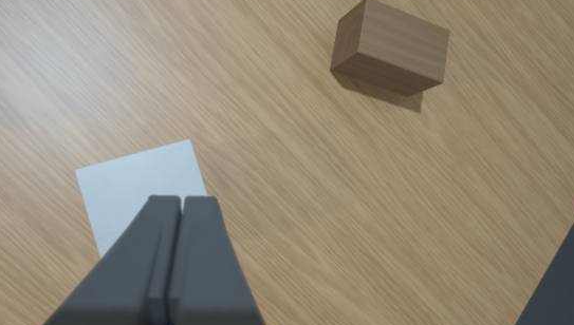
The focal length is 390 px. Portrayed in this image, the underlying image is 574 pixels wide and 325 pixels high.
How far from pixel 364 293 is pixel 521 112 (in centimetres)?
22.8

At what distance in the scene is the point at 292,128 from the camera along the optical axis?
0.30 meters

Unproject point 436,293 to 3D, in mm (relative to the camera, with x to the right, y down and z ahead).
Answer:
(114, 104, 333)

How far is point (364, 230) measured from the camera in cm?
31.2

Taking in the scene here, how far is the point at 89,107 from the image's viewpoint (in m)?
0.24

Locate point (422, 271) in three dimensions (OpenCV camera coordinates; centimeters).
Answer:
(10.3, 8.6, 33.0)

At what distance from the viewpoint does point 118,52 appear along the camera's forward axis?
249mm

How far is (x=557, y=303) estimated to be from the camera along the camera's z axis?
1.44 m

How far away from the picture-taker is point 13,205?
21.1 cm

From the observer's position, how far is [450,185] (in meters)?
0.35

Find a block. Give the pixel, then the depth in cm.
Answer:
[132, 185], 18.7 cm

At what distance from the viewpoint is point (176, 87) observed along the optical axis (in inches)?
10.33

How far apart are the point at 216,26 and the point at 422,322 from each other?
0.897ft
